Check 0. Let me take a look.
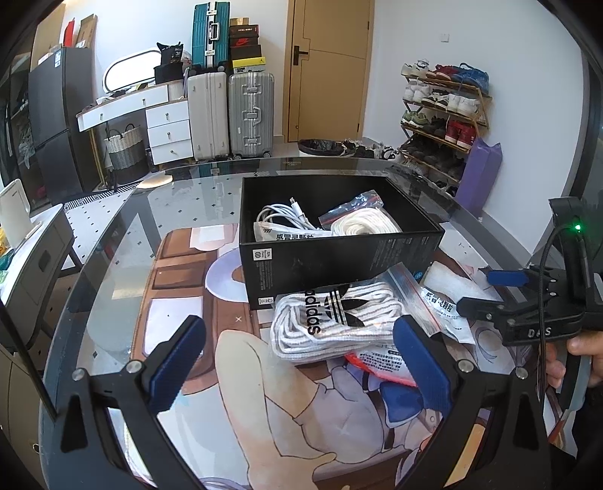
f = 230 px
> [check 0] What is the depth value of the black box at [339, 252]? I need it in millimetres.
169
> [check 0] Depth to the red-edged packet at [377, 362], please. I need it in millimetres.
145
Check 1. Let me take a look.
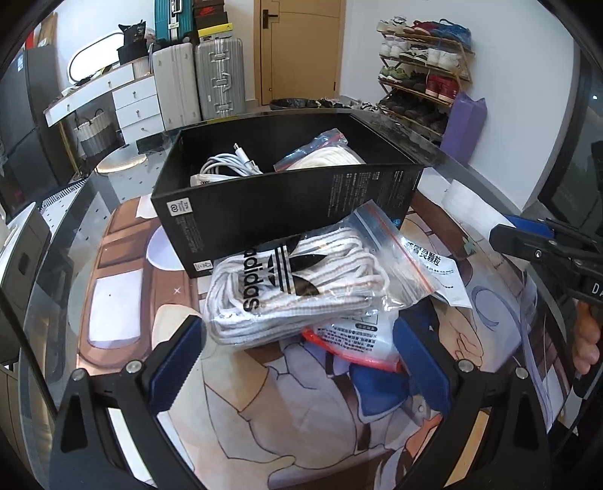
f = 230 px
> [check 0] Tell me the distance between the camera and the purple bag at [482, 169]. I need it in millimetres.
971
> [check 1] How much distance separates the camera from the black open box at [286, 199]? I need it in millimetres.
131
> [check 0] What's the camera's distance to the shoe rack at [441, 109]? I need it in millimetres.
1087
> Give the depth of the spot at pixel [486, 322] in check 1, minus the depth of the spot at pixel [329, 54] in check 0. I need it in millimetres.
-1539
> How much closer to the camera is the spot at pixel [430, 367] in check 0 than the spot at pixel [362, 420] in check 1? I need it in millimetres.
31
